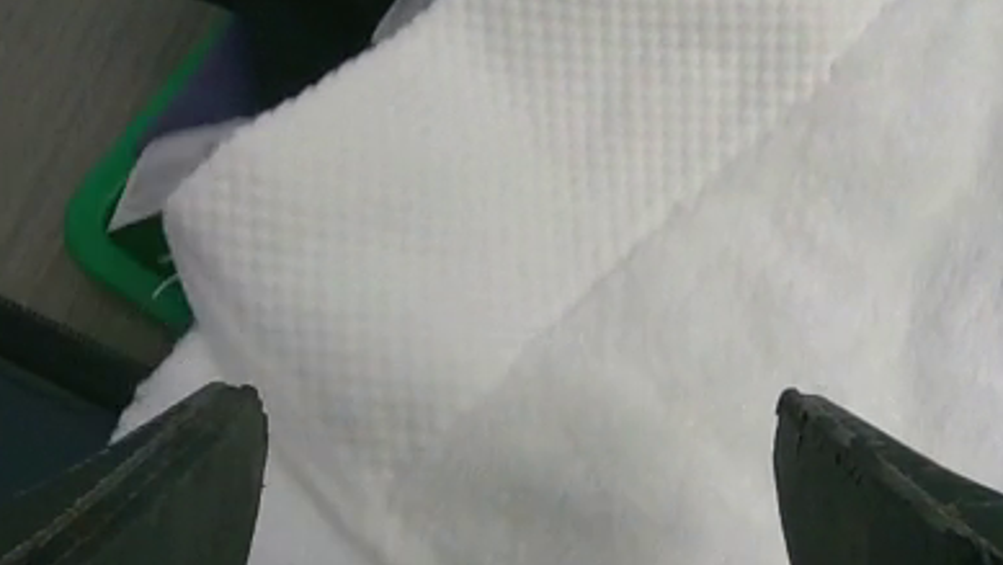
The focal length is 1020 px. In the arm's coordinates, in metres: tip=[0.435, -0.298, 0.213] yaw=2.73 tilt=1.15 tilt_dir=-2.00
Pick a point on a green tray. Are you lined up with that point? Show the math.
Green tray: pixel (130, 261)
Where the gripper would land if lowered vertically: (510, 445)
Gap right in the picture ~ -0.105 m
Gap up in the picture ~ 0.060 m
Picture right, in the arm's axes = (cos(yaw), sin(yaw)) = (cos(2.73), sin(2.73)) = (-0.916, 0.400)
Picture up, in the arm's axes = (-sin(yaw), cos(yaw)) = (-0.400, -0.916)
Move = gap right * picture right + gap up * picture up = -0.105 * (-0.916, 0.400) + 0.060 * (-0.400, -0.916) = (0.072, -0.097) m
Target = tip + move = (0.435, -0.298) + (0.072, -0.097) = (0.507, -0.395) m
Length of the move = sqrt(0.072**2 + (-0.097)**2) = 0.121 m
Lined up (within 0.02 m)? 0.121 >= 0.02, so no
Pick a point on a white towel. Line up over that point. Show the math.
White towel: pixel (908, 73)
Where the gripper would land if lowered vertically: (510, 445)
Gap right in the picture ~ 0.086 m
Gap up in the picture ~ 0.081 m
Picture right, in the arm's axes = (cos(yaw), sin(yaw)) = (cos(2.73), sin(2.73)) = (-0.916, 0.400)
Picture up, in the arm's axes = (-sin(yaw), cos(yaw)) = (-0.400, -0.916)
Move = gap right * picture right + gap up * picture up = 0.086 * (-0.916, 0.400) + 0.081 * (-0.400, -0.916) = (-0.111, -0.040) m
Target = tip + move = (0.435, -0.298) + (-0.111, -0.040) = (0.324, -0.338) m
Length of the move = sqrt((-0.111)**2 + (-0.040)**2) = 0.118 m
Lined up already (within 0.02 m)? 0.118 >= 0.02, so no
